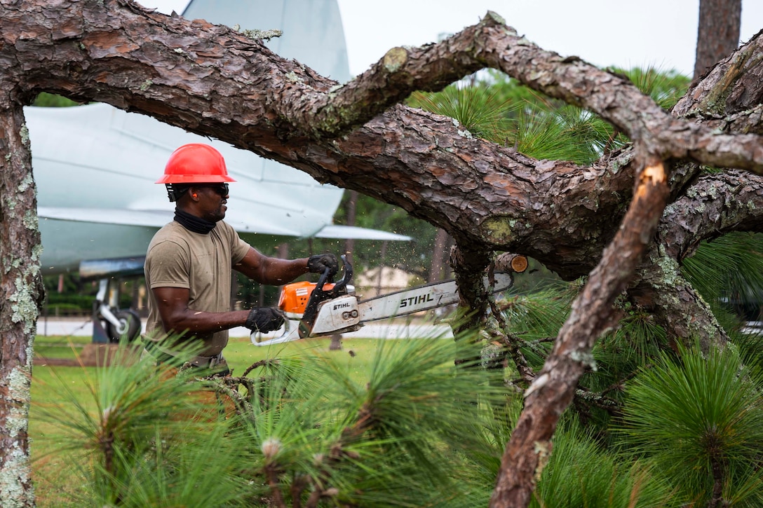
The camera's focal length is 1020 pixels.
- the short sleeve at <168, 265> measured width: 0.2 m.
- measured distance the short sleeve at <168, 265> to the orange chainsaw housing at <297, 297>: 0.6 m.
